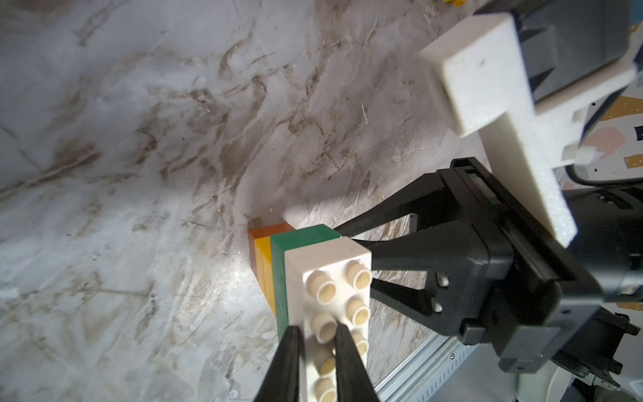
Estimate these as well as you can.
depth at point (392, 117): 21 centimetres
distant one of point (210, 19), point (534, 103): Point (210, 19)
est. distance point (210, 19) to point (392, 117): 15 centimetres
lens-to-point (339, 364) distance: 7 centimetres
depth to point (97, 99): 11 centimetres
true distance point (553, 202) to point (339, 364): 10 centimetres
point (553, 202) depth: 9 centimetres
